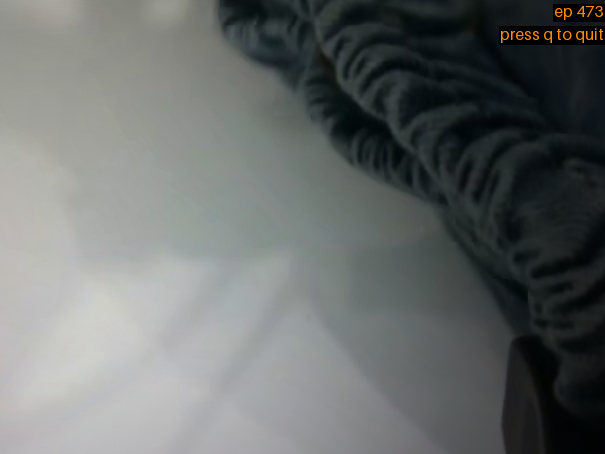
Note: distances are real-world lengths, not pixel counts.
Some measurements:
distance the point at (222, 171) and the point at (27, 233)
79mm

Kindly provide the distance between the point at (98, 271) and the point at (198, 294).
42mm

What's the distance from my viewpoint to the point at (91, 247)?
283mm

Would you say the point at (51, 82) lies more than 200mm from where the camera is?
yes

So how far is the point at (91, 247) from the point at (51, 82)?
66mm

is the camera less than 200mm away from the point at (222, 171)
no

